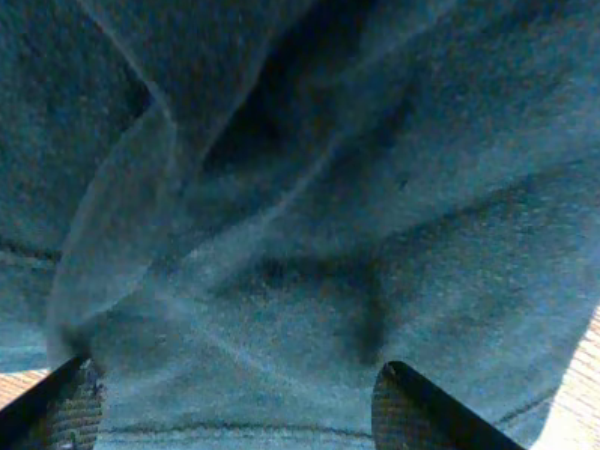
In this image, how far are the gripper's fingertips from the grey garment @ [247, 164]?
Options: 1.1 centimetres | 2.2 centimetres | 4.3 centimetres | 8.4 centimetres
4.3 centimetres
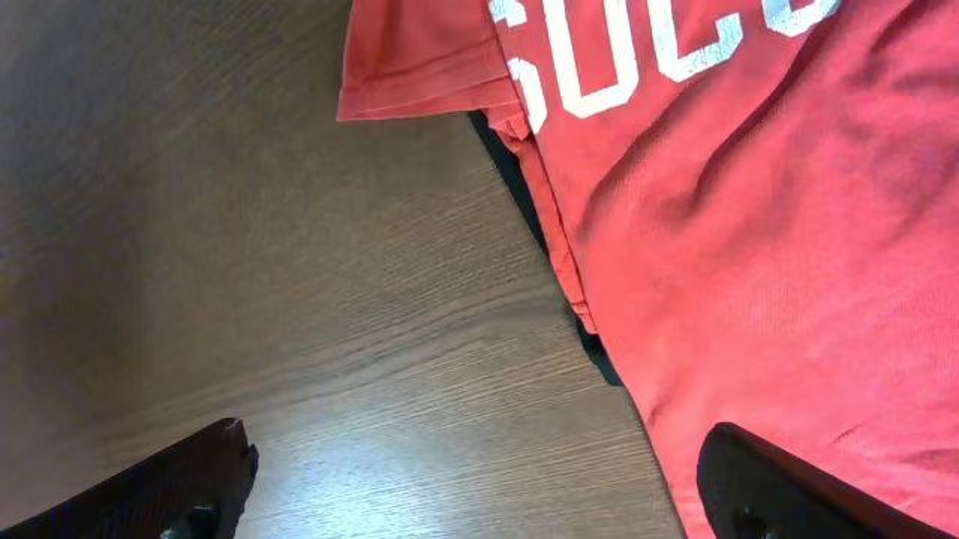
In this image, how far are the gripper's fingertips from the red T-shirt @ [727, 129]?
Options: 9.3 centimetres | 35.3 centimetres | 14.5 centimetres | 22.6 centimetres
14.5 centimetres
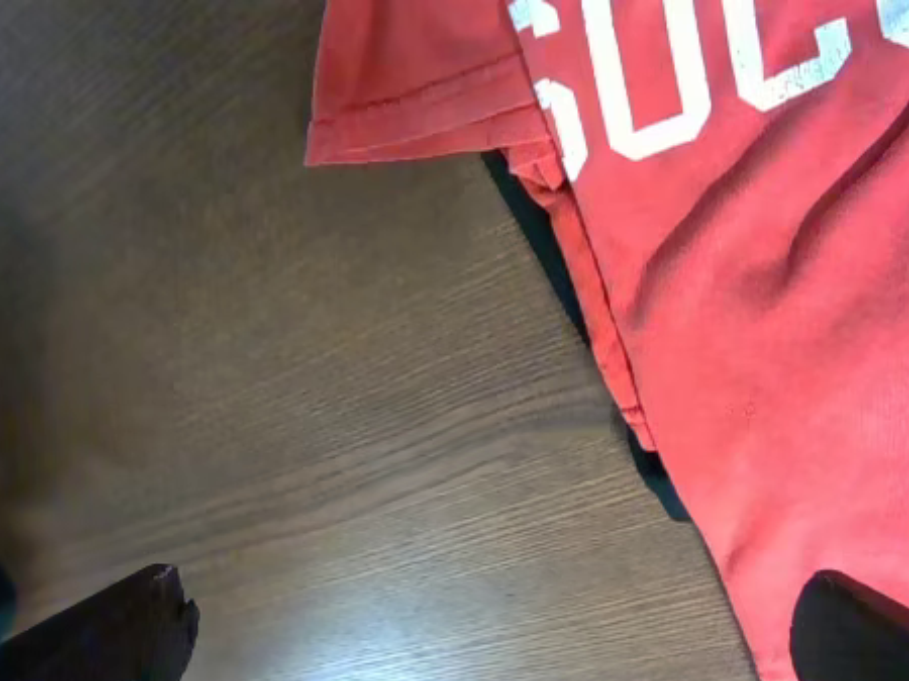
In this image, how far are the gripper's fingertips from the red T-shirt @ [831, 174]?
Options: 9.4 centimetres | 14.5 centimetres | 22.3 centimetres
14.5 centimetres
